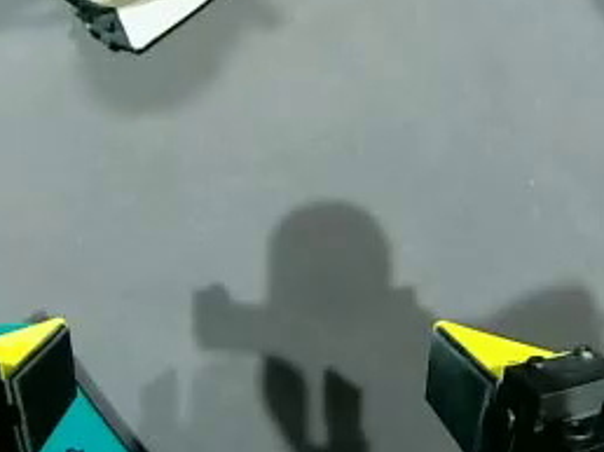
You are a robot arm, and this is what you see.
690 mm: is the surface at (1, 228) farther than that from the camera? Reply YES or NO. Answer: NO.
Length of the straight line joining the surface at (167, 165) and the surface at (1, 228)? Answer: Looks like 126 mm.
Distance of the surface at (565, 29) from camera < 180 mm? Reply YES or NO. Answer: NO.
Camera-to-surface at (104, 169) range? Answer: I'd say 297 mm.
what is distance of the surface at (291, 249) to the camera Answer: Roughly 295 mm from the viewpoint.
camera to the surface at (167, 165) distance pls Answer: Looks like 299 mm.
